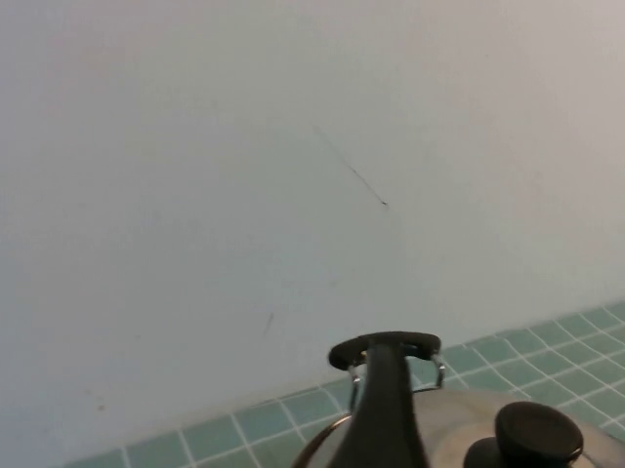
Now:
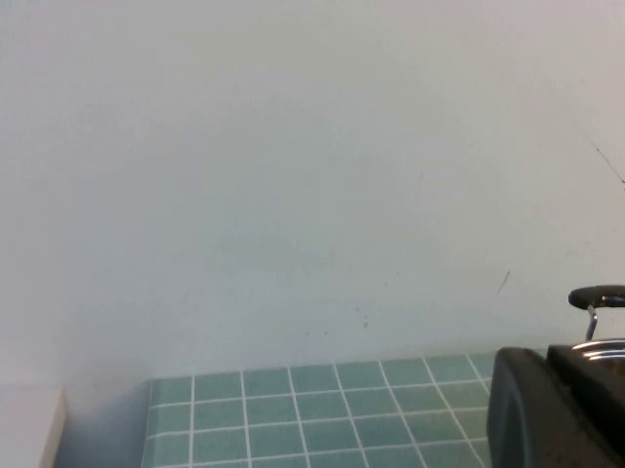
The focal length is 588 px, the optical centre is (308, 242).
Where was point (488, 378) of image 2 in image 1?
[257, 442]
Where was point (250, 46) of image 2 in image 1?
out of view
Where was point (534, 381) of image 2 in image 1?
on the gripper
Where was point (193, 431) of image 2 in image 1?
out of view
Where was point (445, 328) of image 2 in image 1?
[205, 389]
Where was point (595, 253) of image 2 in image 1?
[357, 282]
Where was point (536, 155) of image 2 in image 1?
[286, 185]
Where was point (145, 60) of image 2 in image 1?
out of view
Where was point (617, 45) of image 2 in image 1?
[360, 61]
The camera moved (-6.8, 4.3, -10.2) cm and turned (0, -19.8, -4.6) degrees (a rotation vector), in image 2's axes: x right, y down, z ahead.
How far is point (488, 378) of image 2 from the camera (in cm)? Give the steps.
Match in image 1: (257, 442)
Lens distortion: small
Without the rotation = (257, 442) rotated by (0, 19.8, 4.6) degrees = (447, 451)
Shift in y = 451 − 378 = 73 px
Pixels from centre = 451 − 242 = 209 px
Depth = (focal length × move down − pixels from centre × move ahead) ÷ shift = (588 × 4.3 − 209 × (-10.2)) ÷ 73 = (2528.4 − (-2131.8)) ÷ 73 = 4660.2 ÷ 73 = 63.8 cm
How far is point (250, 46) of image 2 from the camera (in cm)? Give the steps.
Match in image 1: out of view, so can't triangulate
Depth ≈ 51.0 cm
